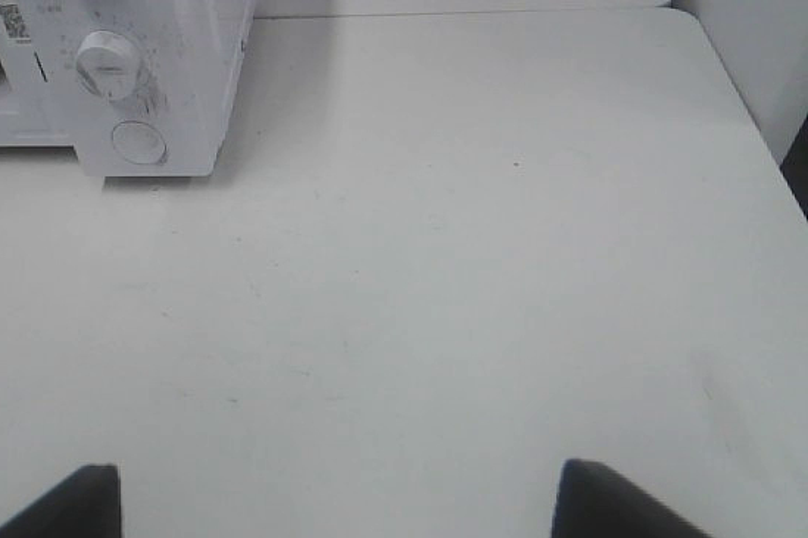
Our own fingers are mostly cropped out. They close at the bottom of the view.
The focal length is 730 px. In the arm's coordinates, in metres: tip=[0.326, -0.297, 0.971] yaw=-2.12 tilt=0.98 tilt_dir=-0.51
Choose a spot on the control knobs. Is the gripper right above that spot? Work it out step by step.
Control knobs: pixel (106, 62)
Spot straight below the gripper: below the image
Error right in the image ≈ -0.139 m
Error up in the image ≈ 0.336 m
Image right, in the arm's axes = (cos(yaw), sin(yaw)) = (cos(-2.12), sin(-2.12)) = (-0.522, -0.853)
Image up, in the arm's axes = (-sin(yaw), cos(yaw)) = (0.853, -0.522)
Move = error right · image right + error up · image up = -0.139 · (-0.522, -0.853) + 0.336 · (0.853, -0.522) = (0.359, -0.057) m
Target = tip + move = (0.326, -0.297) + (0.359, -0.057) = (0.685, -0.354) m
Distance to move = √(0.359² + (-0.057)²) = 0.363 m
Lined up (within 0.02 m)? 0.363 ≥ 0.02, so no
